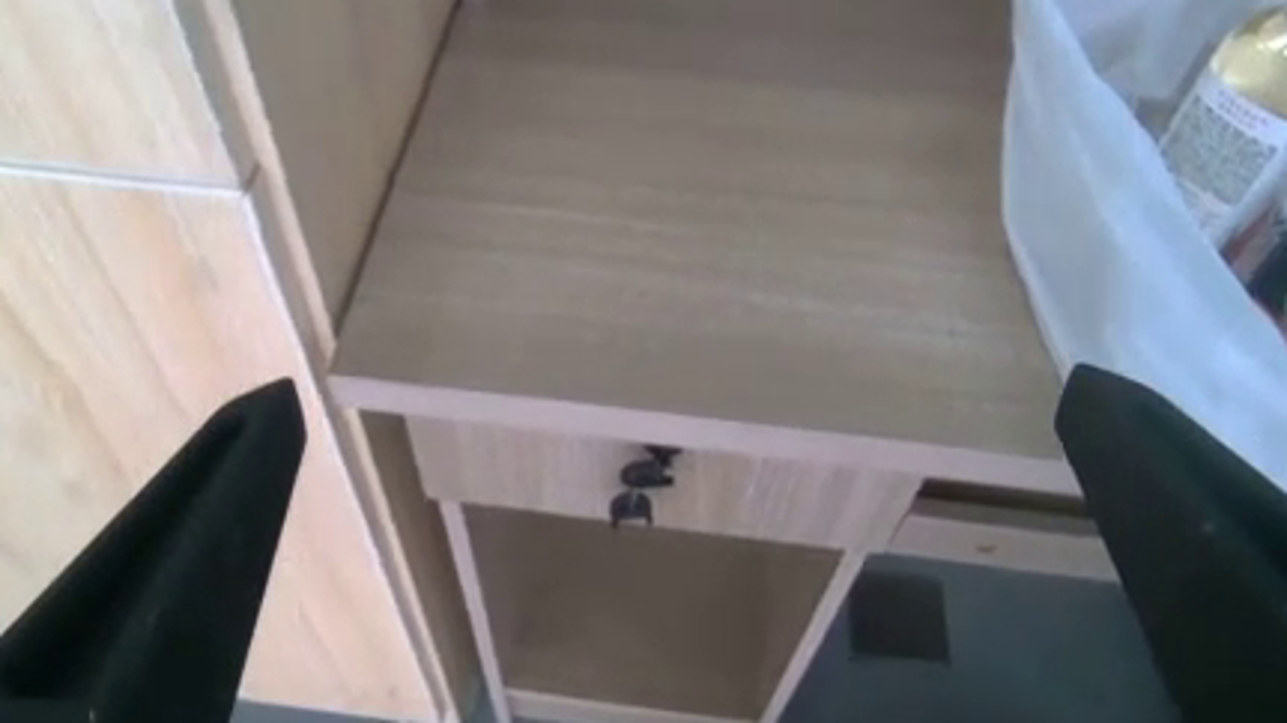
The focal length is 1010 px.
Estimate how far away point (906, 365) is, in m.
0.501
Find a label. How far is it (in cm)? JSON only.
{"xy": [1237, 150], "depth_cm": 44.8}
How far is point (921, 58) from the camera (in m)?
0.639
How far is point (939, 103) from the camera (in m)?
0.615
